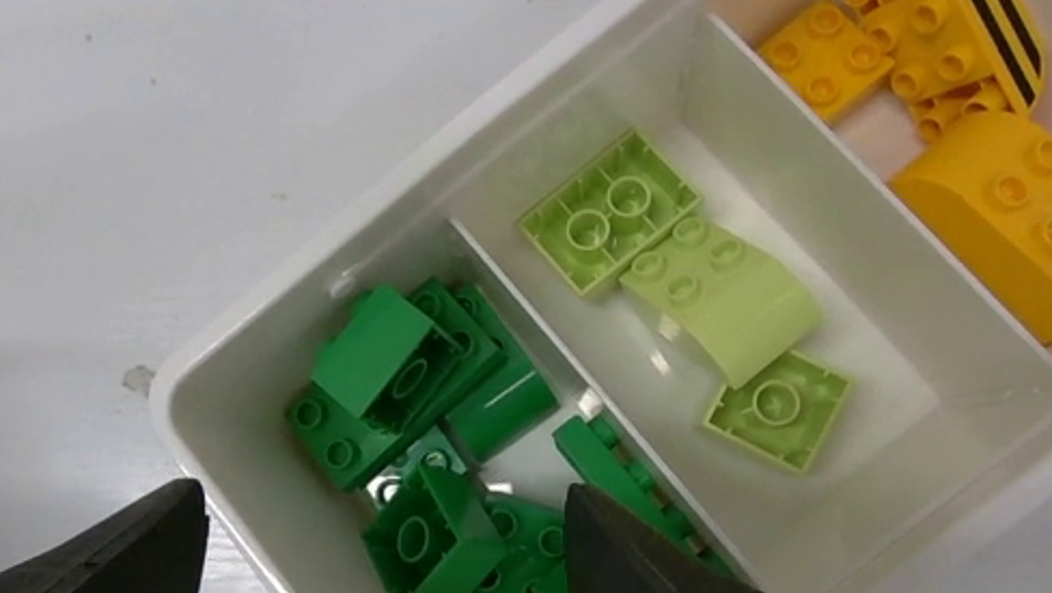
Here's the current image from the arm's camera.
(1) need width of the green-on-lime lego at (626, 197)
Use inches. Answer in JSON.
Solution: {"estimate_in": 1.2}
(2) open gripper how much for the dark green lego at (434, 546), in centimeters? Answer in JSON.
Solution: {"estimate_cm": 3.7}
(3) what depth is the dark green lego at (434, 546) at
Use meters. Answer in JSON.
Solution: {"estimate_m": 0.238}
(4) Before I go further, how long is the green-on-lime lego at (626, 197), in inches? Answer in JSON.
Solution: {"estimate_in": 1.8}
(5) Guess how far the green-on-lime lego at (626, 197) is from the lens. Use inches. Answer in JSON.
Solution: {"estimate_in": 10.5}
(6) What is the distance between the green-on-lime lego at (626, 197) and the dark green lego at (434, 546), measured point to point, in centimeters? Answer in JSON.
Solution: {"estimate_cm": 12.4}
